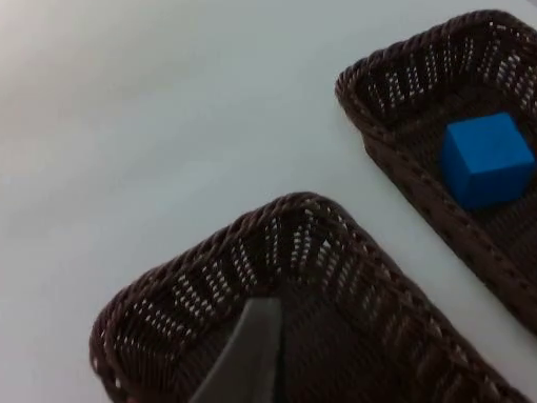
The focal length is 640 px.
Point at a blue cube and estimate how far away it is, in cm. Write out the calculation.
Pixel: (488, 163)
Endpoints: (443, 171), (530, 150)
Size in the image = sqrt((530 - 443)^2 + (171 - 150)^2) = 89 px
Real size: about 6.7 cm
Distance from the camera = focal length * real size / size in the image = 640 * 6.7 / 89 = 48.2 cm
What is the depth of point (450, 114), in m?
0.574
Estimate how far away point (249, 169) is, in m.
0.552
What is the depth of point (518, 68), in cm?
56.9
